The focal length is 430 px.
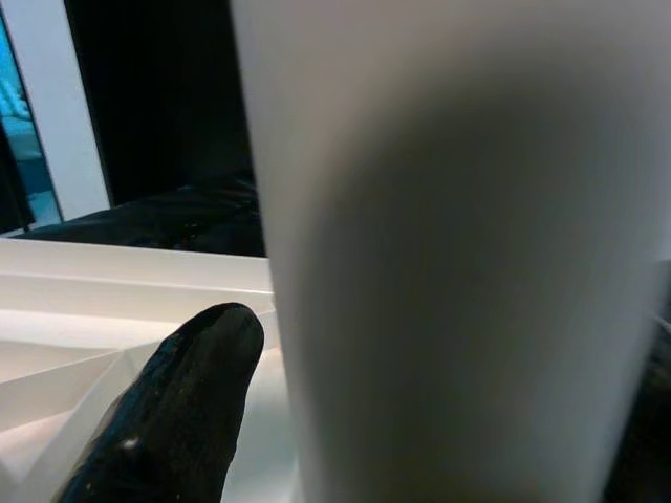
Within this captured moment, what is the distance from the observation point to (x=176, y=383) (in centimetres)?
6.5

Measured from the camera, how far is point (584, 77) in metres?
0.090

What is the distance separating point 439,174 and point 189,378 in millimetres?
53

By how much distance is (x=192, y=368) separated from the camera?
68 mm

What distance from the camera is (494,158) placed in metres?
0.070

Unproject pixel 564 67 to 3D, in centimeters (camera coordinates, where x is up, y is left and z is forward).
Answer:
(3.8, -4.8, 8.8)

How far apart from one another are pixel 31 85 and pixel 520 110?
1009 mm

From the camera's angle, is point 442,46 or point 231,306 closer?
point 442,46

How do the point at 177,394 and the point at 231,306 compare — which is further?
the point at 231,306

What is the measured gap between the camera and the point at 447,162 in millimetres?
72

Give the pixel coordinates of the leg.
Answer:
(461,262)

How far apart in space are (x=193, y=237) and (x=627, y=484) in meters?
0.440

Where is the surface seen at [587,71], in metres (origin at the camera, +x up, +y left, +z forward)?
(0.038, -0.054, 0.091)

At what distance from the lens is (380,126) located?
0.068 m

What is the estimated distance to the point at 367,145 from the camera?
0.237ft

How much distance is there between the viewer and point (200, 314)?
0.279 feet
